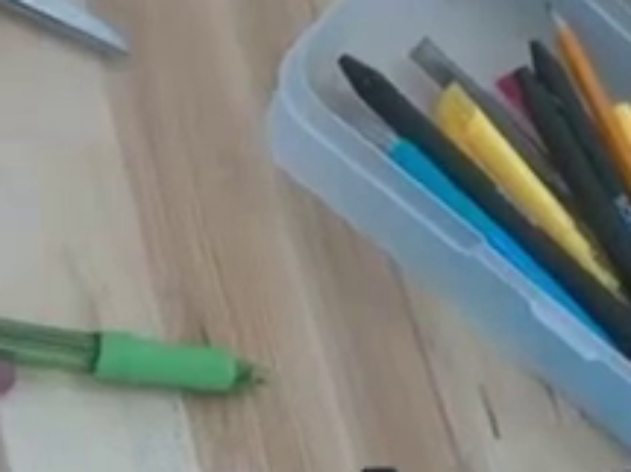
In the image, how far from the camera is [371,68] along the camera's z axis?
0.30 meters

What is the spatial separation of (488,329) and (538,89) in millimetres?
87

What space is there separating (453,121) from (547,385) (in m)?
0.09

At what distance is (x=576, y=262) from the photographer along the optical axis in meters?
0.30

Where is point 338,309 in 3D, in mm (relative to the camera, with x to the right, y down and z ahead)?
(7, 22, 277)

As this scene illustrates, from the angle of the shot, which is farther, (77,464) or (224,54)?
(224,54)

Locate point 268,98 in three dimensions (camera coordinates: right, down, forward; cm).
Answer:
(-1.4, -4.2, 30.4)

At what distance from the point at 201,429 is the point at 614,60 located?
0.674 feet

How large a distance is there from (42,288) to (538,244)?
14.8cm

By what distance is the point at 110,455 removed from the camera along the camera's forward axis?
228 millimetres

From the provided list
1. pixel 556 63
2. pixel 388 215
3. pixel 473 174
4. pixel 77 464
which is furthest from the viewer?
pixel 556 63

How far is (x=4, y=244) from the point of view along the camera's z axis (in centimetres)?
24.4

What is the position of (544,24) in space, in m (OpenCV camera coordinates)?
(0.082, -0.075, 0.342)

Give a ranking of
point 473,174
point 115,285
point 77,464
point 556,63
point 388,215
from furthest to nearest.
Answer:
point 556,63, point 473,174, point 388,215, point 115,285, point 77,464

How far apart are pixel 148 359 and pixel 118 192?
2.05 inches

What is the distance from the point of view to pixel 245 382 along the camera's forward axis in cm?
25.2

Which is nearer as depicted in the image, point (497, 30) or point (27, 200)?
point (27, 200)

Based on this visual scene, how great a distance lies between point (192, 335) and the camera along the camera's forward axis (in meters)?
0.25

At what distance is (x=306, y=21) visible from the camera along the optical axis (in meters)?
0.33

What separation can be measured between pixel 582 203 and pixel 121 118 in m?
0.15

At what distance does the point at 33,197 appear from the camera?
0.832ft

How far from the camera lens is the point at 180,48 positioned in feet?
0.98
